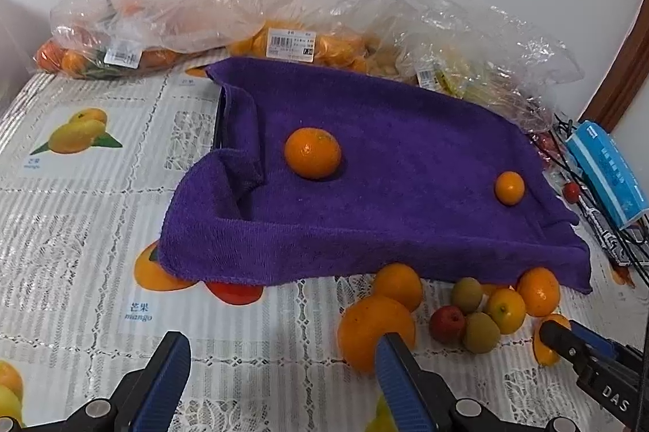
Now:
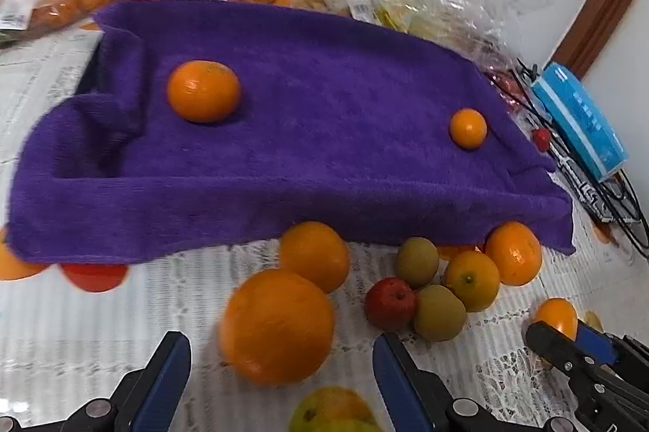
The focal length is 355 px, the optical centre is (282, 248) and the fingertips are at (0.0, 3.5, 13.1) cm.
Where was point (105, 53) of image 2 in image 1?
[228, 109]
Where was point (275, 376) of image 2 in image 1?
[369, 371]
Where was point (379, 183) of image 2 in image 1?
[442, 236]
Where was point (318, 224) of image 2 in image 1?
[402, 265]
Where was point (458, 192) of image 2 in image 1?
[498, 244]
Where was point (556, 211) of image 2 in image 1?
[575, 259]
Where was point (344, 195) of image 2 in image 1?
[420, 245]
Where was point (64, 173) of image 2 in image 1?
[220, 214]
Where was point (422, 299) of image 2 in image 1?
[469, 322]
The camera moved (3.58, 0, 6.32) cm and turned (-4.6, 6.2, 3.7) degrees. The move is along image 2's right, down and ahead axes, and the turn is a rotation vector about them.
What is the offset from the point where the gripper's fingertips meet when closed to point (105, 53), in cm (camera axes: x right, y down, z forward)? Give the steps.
In image 1: (228, 109)
Lens distortion: too large to triangulate
Estimated depth ≈ 17.9 cm
Right of the camera ≈ -11.2 cm
Down from the camera ≈ -12.4 cm
From the fingertips = (right, down, depth) - fingertips = (-11.2, -12.4, 17.9) - (0.0, 3.5, 13.1) = (-11.2, -15.9, 4.8) cm
Between the fingers? no
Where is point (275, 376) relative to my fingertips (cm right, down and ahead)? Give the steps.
In image 1: (369, 371)
Lens distortion: too large to triangulate
Estimated depth ≈ 11.8 cm
Right of the camera ≈ -0.2 cm
Down from the camera ≈ 4.5 cm
From the fingertips = (right, down, depth) - fingertips = (-0.2, 4.5, 11.8) - (0.0, 3.5, 13.1) = (-0.2, 1.0, -1.3) cm
Between the fingers? yes
